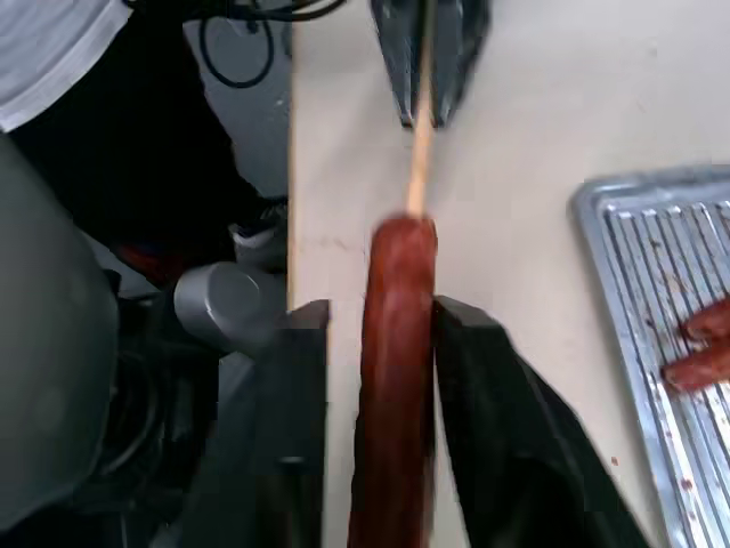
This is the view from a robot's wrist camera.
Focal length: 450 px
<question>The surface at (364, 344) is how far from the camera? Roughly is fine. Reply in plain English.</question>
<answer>It's roughly 9 cm from the lens.</answer>
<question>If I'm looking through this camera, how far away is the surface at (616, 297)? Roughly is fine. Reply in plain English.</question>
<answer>22 cm, roughly.</answer>
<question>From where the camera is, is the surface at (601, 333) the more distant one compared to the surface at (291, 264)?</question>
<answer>no</answer>
